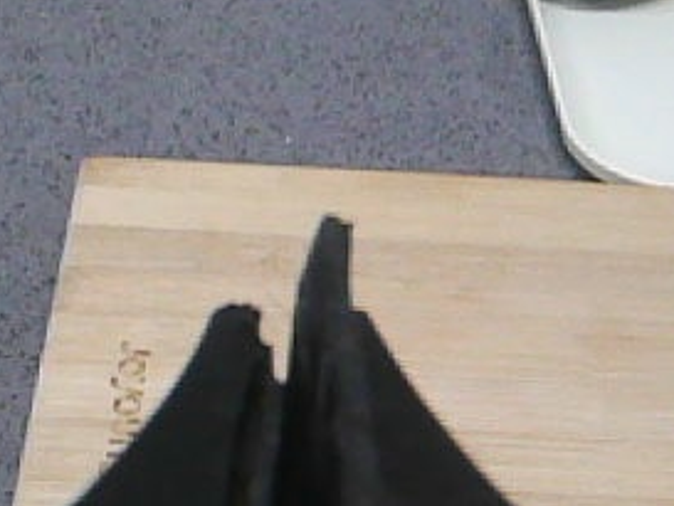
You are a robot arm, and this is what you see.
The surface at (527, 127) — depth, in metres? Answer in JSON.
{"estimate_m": 0.479}
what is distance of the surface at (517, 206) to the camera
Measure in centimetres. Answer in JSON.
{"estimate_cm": 42.3}
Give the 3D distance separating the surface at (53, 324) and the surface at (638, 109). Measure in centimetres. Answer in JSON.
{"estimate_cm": 25.4}
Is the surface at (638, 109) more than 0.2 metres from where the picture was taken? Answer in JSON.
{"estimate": true}
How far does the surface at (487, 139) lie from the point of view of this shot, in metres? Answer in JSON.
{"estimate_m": 0.471}
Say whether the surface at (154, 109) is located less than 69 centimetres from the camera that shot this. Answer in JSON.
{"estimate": true}
